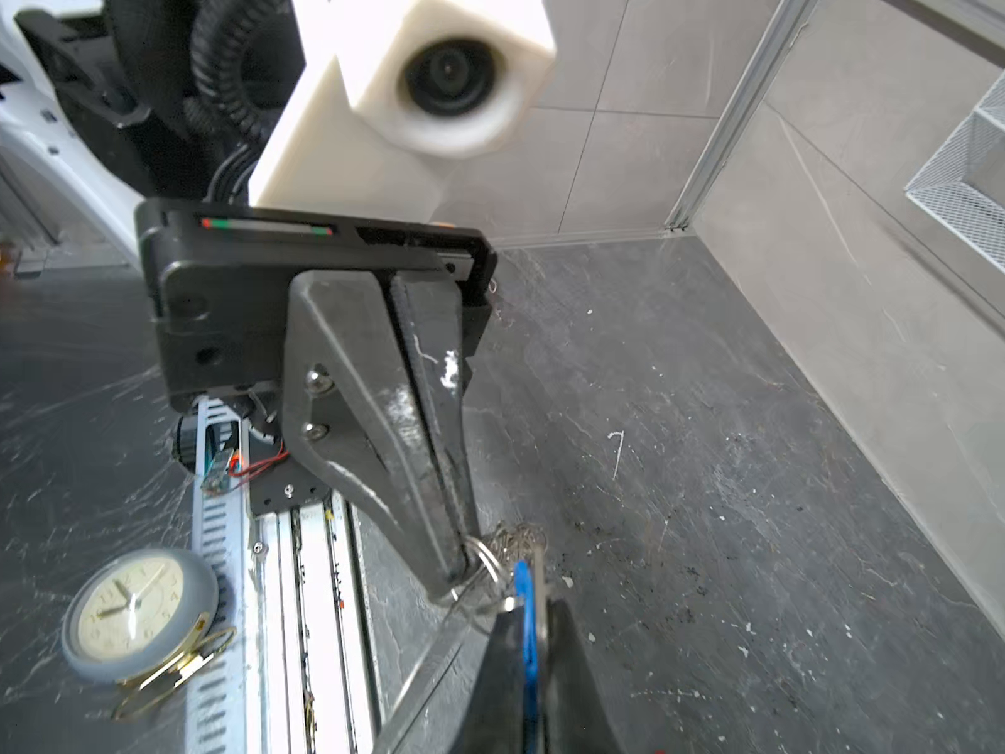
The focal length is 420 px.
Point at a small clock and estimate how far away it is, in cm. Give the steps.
Location: (139, 614)
Edge pixels: (109, 563), (166, 662)
Span in the image = √((166 − 109)² + (662 − 563)²) = 114 px
Real span ≈ 8.5 cm
Depth = focal length × real span / span in the image = 420 × 8.5 / 114 = 31.3 cm
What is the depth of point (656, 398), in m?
0.608
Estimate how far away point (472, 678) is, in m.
0.374
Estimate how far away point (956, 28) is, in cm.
51.0
